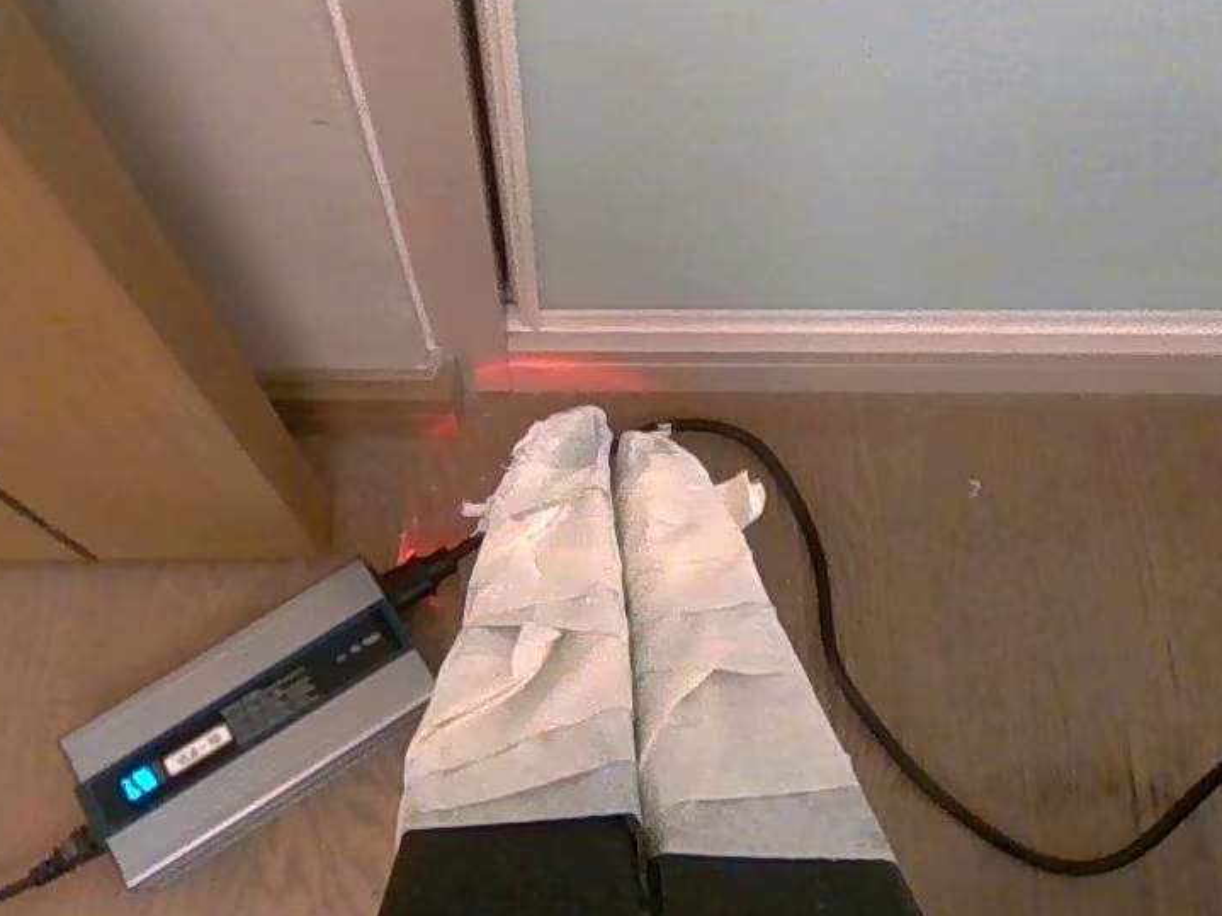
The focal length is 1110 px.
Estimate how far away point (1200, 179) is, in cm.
57.7
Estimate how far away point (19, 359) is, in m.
0.475
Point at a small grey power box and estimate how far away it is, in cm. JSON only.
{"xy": [247, 728], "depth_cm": 67.1}
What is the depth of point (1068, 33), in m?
0.484
